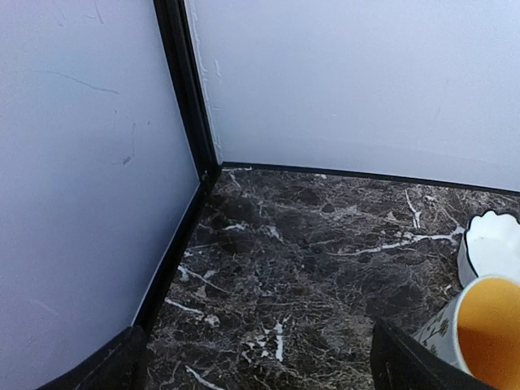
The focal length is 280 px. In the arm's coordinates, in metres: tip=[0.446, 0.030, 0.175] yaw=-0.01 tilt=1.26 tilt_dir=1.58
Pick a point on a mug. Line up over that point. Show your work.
Mug: at (474, 333)
Where the gripper would land: below the picture
Offset right in the picture ~ 0.159 m
Offset up in the picture ~ 0.008 m
Picture right, in the arm's axes = (cos(yaw), sin(yaw)) = (cos(-0.01), sin(-0.01)) = (1.000, -0.010)
Picture up, in the arm's axes = (-sin(yaw), cos(yaw)) = (0.010, 1.000)
Move = offset right * picture right + offset up * picture up = 0.159 * (1.000, -0.010) + 0.008 * (0.010, 1.000) = (0.159, 0.006) m
New position = tip + move = (0.446, 0.030) + (0.159, 0.006) = (0.605, 0.036) m
Length of the move = sqrt(0.159**2 + 0.006**2) = 0.159 m
Lined up before moving (within 0.02 m)? 0.159 >= 0.02, so no
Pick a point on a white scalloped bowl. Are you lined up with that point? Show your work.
White scalloped bowl: at (490, 245)
Where the gripper would land: below the picture
Offset right in the picture ~ 0.281 m
Offset up in the picture ~ 0.118 m
Picture right, in the arm's axes = (cos(yaw), sin(yaw)) = (cos(-0.01), sin(-0.01)) = (1.000, -0.010)
Picture up, in the arm's axes = (-sin(yaw), cos(yaw)) = (0.010, 1.000)
Move = offset right * picture right + offset up * picture up = 0.281 * (1.000, -0.010) + 0.118 * (0.010, 1.000) = (0.282, 0.115) m
New position = tip + move = (0.446, 0.030) + (0.282, 0.115) = (0.728, 0.145) m
Length of the move = sqrt(0.282**2 + 0.115**2) = 0.305 m
Lined up (within 0.02 m)? 0.305 >= 0.02, so no
